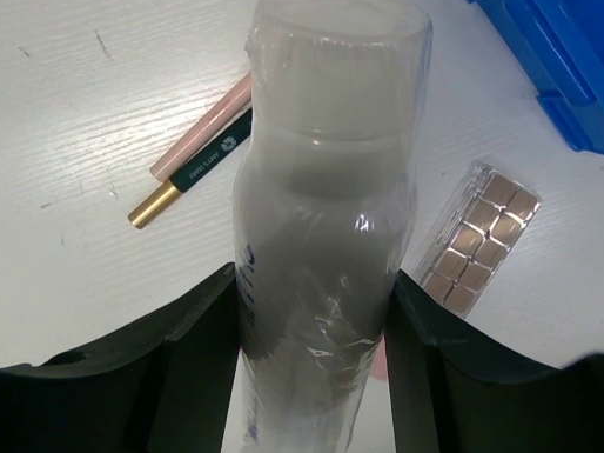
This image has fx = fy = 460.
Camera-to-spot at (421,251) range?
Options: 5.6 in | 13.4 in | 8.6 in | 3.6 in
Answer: 13.4 in
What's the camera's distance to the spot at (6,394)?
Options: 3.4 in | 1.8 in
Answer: 1.8 in
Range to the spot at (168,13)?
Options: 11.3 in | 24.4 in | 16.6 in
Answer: 11.3 in
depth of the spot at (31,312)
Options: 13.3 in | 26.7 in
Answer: 13.3 in
